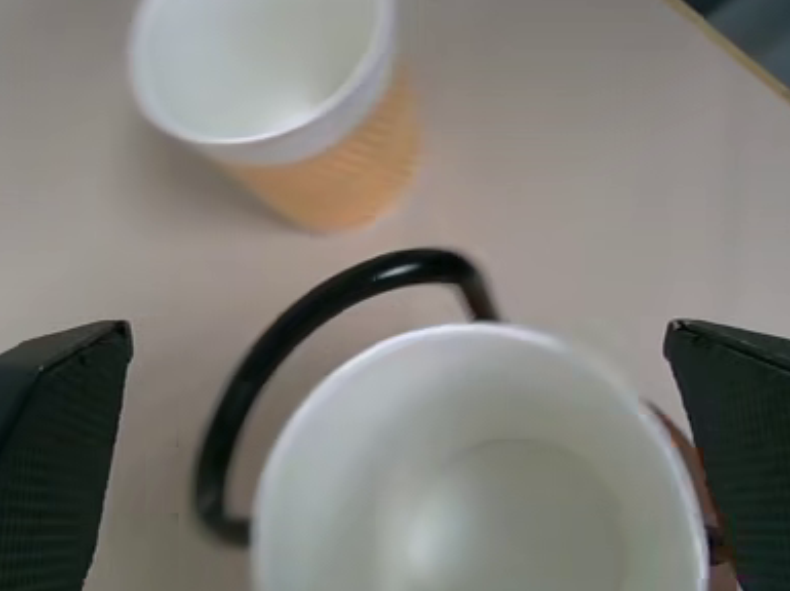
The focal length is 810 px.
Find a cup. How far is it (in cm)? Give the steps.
Location: (261, 48)
Edge pixels: (136, 99), (395, 55)
Size in the image = √((395 - 136)² + (99 - 55)²) = 263 px
Physical size ≈ 7.2 cm
Distance = focal length · physical size / size in the image = 810 · 7.2 / 263 = 22.2 cm
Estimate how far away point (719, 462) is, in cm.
9.3
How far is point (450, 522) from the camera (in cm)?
20.6
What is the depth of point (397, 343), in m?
0.147
